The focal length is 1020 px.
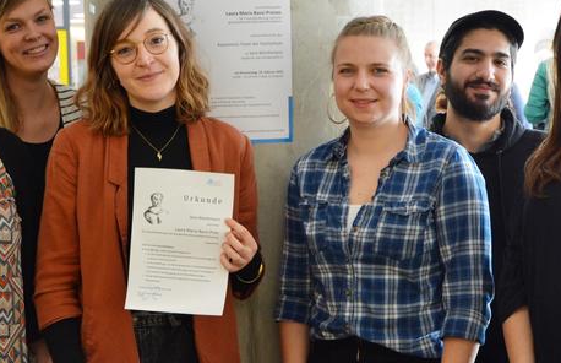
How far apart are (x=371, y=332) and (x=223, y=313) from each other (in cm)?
36

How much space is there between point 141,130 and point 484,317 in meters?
0.93

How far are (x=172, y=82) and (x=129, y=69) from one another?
0.11 m

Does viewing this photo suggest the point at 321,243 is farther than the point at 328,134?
No

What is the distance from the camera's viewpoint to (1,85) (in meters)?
3.08

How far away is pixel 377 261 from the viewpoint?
243 centimetres

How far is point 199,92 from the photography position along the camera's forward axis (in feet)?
8.24

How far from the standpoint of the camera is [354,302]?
2435 millimetres

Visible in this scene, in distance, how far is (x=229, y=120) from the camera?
2.95 meters

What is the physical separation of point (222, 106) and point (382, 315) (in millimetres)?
850

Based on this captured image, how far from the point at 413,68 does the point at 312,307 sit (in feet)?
2.19

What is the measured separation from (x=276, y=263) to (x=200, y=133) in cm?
64

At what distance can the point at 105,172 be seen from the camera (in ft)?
7.87

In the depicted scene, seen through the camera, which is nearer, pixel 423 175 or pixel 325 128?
pixel 423 175

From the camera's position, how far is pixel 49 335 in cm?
237

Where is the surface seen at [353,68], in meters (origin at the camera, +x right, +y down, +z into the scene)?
(0.18, -0.28, 2.53)

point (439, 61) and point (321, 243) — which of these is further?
point (439, 61)

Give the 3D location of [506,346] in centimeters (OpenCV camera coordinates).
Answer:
(56, 41, 251)

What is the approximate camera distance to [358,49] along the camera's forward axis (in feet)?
8.25

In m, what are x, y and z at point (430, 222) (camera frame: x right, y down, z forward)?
(0.36, 0.10, 2.44)

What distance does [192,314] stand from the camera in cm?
243
